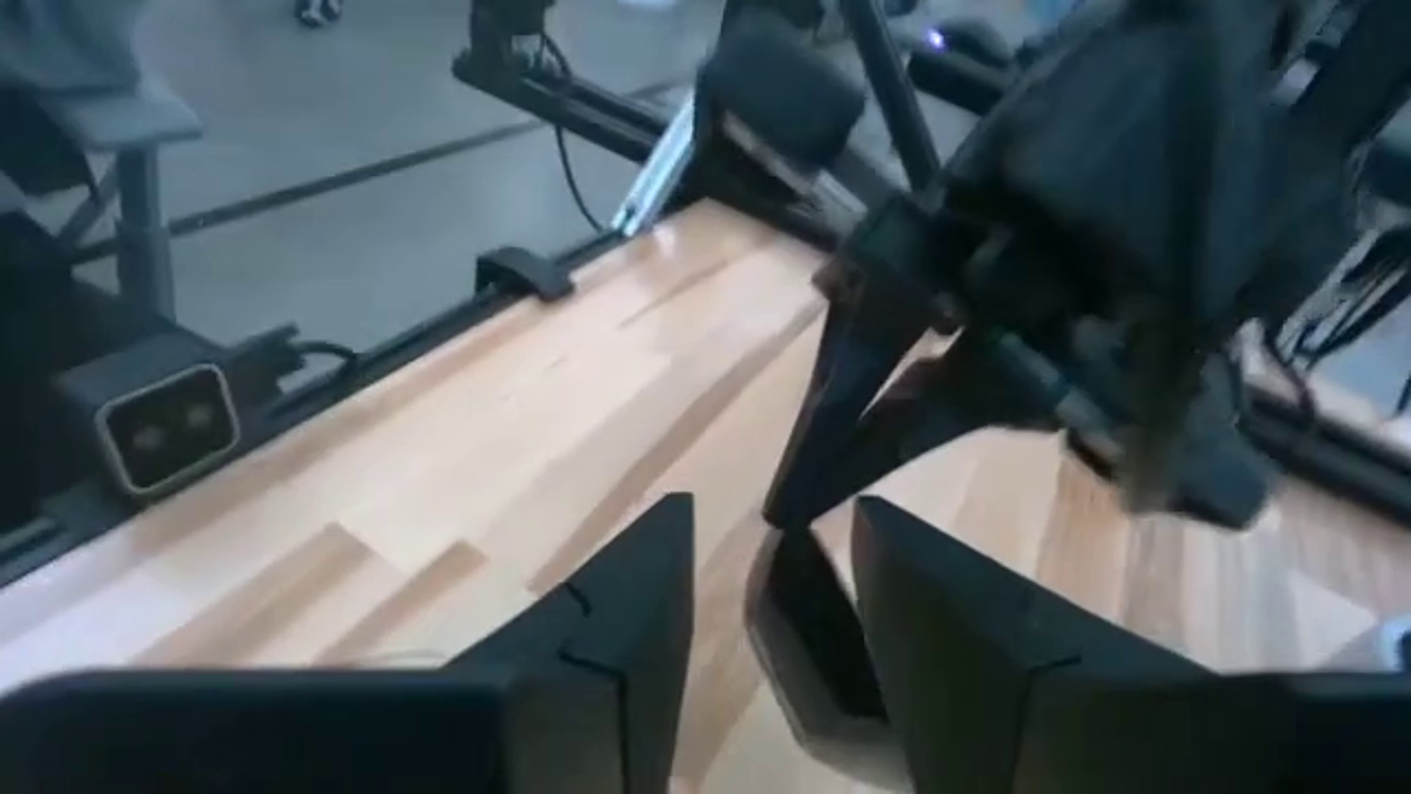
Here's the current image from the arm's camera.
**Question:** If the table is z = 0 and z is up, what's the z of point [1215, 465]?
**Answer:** About 15.4 cm

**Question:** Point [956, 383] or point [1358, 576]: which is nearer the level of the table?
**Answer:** Point [1358, 576]

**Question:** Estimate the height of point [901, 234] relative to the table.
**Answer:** About 17.9 cm

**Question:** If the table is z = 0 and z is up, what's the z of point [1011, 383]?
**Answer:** About 15.7 cm

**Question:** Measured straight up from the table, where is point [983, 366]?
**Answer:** About 15.8 cm

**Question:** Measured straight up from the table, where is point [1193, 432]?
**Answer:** About 16.0 cm

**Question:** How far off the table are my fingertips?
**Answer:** About 17.0 cm

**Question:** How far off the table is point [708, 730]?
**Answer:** About 0.0 cm

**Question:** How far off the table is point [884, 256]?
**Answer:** About 17.5 cm

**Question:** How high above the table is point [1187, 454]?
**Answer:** About 15.5 cm

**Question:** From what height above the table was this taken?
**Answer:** About 25.1 cm

